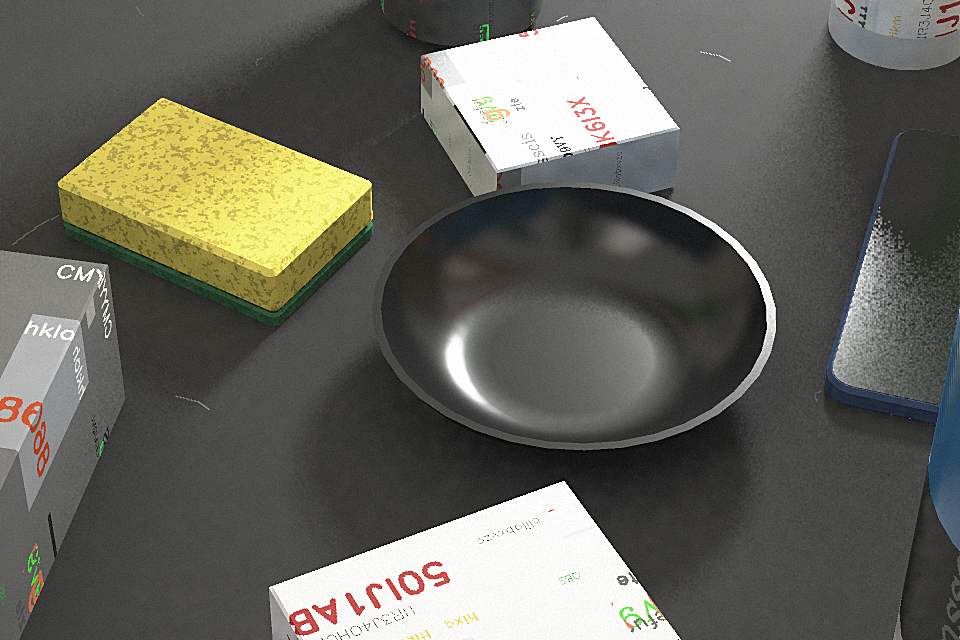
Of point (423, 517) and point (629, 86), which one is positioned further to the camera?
point (629, 86)

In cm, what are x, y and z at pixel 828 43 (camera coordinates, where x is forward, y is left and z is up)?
(92.2, -14.0, 11.1)

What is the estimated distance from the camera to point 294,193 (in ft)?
2.646

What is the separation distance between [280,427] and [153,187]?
10.9cm

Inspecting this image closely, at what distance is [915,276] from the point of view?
0.803 metres

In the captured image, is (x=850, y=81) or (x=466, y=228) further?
(x=850, y=81)

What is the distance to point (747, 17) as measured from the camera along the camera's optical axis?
3.067 feet

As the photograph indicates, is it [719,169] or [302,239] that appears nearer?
[302,239]

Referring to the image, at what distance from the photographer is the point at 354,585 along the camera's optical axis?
0.595 meters

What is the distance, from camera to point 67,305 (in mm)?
709

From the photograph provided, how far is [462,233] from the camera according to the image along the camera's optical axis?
2.626ft

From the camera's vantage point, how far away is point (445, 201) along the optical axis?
2.770 feet

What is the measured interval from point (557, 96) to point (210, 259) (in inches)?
5.81

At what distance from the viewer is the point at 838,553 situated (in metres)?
0.716

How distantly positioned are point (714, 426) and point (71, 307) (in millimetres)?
213

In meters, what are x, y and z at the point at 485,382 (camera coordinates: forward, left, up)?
(0.767, -0.002, -0.021)

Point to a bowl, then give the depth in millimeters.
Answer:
[574,317], 791 millimeters

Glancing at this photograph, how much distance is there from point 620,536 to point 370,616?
15.1cm
